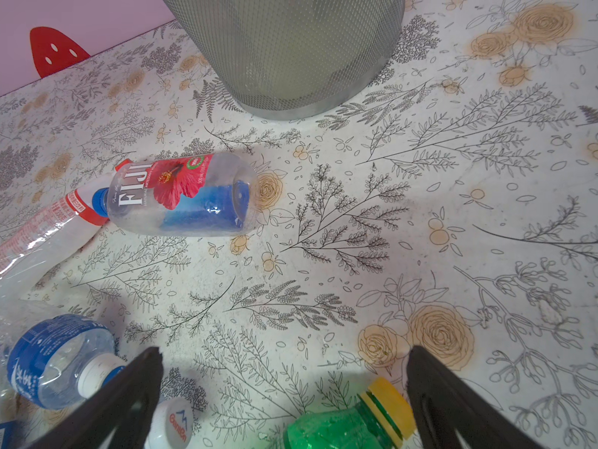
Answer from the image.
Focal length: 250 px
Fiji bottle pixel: (183, 194)
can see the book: no
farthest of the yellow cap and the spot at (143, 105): the spot at (143, 105)
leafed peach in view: no
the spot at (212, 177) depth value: 19.4 cm
